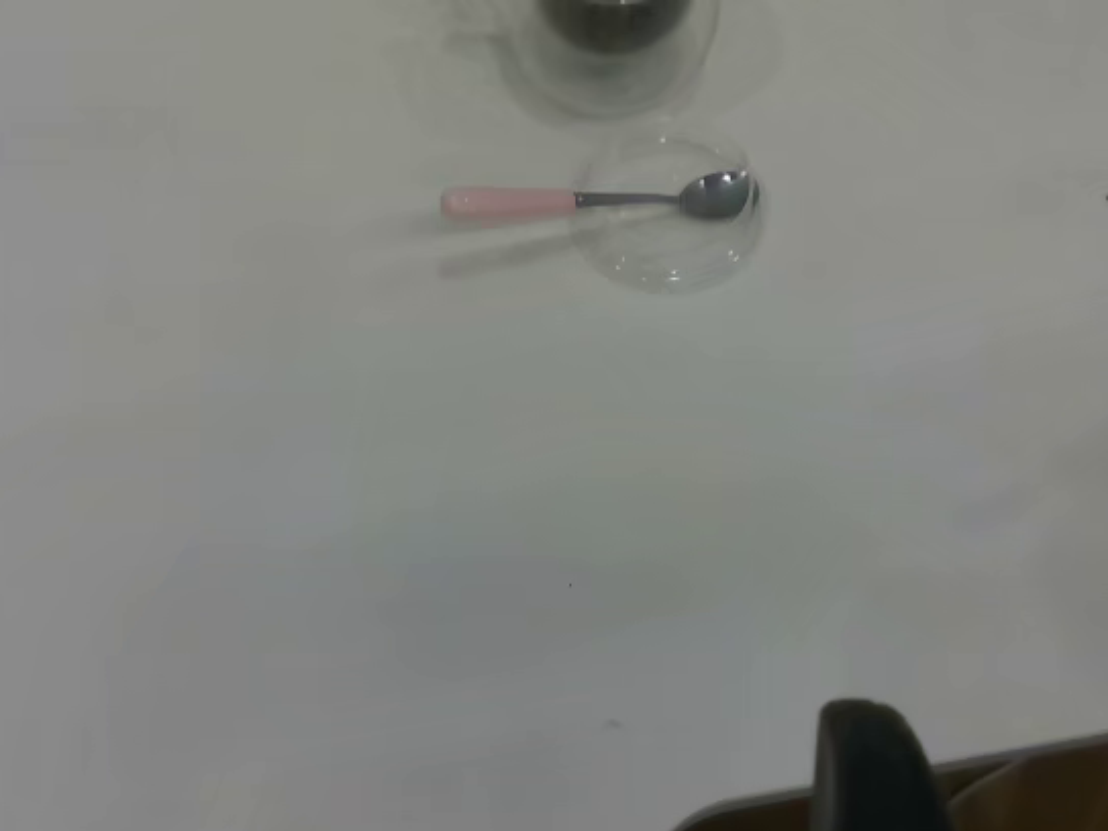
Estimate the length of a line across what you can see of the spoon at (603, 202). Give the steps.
Real size: about 14.4 cm
Edges: (443, 213), (757, 193)
Apparent size = sqrt((757 - 443)^2 + (213 - 193)^2) = 315 px
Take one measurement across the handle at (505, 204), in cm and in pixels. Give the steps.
Real size: about 6.1 cm
Edges: (441, 204), (576, 204)
Apparent size = 576 - 441 = 135 px
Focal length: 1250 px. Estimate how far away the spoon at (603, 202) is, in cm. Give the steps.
Depth = focal length * real size / apparent size = 1250 * 14.4 / 315 = 57.1 cm
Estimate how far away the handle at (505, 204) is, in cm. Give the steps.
Depth = focal length * real size / apparent size = 1250 * 6.1 / 135 = 56.5 cm
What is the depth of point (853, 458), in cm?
52.0
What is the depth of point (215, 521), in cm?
50.6
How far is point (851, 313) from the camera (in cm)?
55.1
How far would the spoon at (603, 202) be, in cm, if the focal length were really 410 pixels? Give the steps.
Depth = focal length * real size / apparent size = 410 * 14.4 / 315 = 18.7 cm
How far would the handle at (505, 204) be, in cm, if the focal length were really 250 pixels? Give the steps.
Depth = focal length * real size / apparent size = 250 * 6.1 / 135 = 11.3 cm
